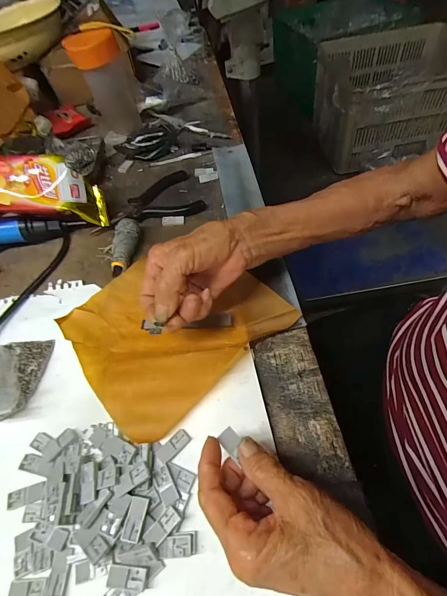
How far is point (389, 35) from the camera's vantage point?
1506 mm

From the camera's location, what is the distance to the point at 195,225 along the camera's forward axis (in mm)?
447

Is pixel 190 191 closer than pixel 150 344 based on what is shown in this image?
No

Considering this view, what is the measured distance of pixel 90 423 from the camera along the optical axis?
30.6cm

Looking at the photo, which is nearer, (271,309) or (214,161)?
(271,309)

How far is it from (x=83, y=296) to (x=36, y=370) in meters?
0.095

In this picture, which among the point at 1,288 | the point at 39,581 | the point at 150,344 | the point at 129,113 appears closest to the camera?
the point at 39,581

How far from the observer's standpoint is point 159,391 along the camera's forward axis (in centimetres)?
29.1

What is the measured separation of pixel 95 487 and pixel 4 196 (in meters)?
0.340

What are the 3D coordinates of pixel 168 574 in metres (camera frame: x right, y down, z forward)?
(-0.038, 0.198, 0.236)

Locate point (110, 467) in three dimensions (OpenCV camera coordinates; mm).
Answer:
(-90, 136, 267)

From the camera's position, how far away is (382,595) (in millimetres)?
154

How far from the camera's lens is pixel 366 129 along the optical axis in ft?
4.257

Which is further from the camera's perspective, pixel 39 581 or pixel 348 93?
pixel 348 93

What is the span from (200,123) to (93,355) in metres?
0.449

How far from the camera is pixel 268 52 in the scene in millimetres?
2060

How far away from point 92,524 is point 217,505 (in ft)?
0.391

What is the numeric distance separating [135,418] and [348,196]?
0.289m

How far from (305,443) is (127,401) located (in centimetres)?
15.7

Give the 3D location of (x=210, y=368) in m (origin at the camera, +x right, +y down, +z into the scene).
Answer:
(-0.011, 0.064, 0.293)

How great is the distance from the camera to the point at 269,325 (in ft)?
1.060

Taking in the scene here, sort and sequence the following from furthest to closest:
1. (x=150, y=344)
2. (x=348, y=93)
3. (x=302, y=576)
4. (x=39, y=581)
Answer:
(x=348, y=93), (x=150, y=344), (x=39, y=581), (x=302, y=576)

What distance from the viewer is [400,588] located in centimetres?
15.4
